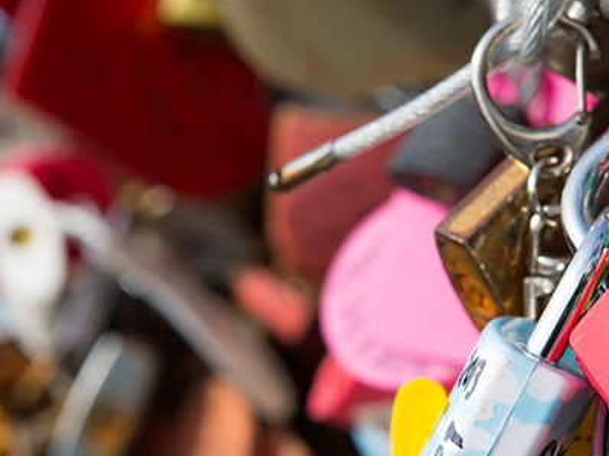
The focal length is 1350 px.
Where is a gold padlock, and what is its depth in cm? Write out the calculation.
Location: (491, 244)
Opposite edges: (478, 326), (507, 158)
Size in pixels = √((507 - 478)² + (326 - 158)²) = 170 px
Physical size ≈ 2.4 cm
Depth = focal length · physical size / size in pixels = 1350 · 2.4 / 170 = 19.1 cm
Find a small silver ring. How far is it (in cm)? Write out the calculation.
Location: (522, 133)
Opposite edges: (495, 25), (566, 166)
Size in pixels = √((566 - 495)² + (166 - 25)²) = 158 px
Physical size ≈ 2.2 cm
Depth = focal length · physical size / size in pixels = 1350 · 2.2 / 158 = 18.8 cm
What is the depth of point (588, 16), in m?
0.18
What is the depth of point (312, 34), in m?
0.28
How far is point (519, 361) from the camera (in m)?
0.16
